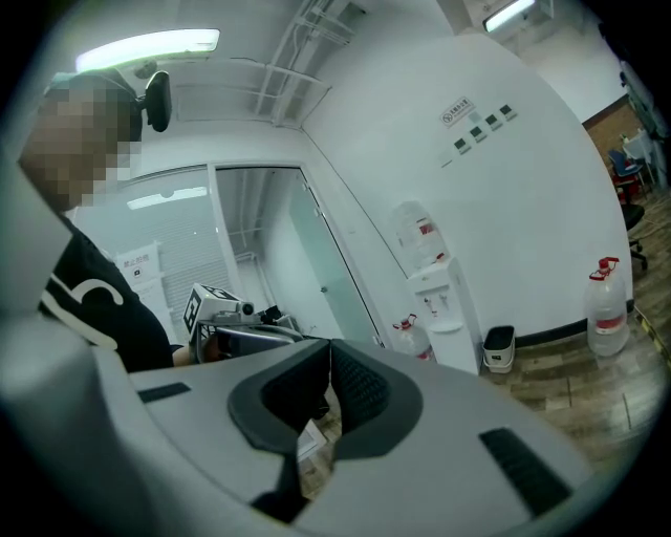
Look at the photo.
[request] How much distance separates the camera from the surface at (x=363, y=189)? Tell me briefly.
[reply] It's 1.49 metres away.
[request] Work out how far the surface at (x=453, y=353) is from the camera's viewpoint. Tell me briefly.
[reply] The depth is 0.91 metres.
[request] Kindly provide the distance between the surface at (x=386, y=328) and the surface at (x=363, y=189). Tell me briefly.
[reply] Looks like 1.43 metres.
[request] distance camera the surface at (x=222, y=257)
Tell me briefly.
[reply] Approximately 0.99 metres.
